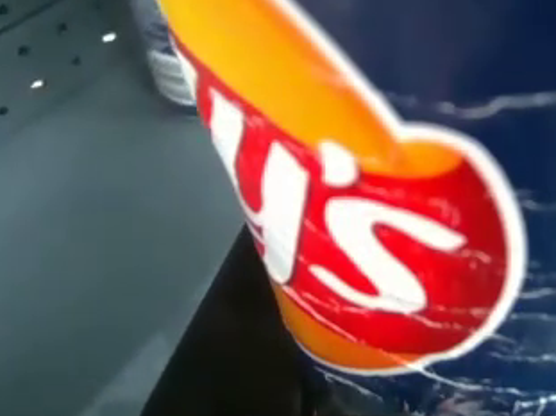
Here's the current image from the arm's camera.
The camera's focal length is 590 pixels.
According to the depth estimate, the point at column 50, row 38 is 34 centimeters from the camera.
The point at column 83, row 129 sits 36 centimeters from the camera.
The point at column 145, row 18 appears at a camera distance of 36 centimeters.
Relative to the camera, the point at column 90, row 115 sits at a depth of 37 centimeters.
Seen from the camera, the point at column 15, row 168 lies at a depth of 35 centimeters.
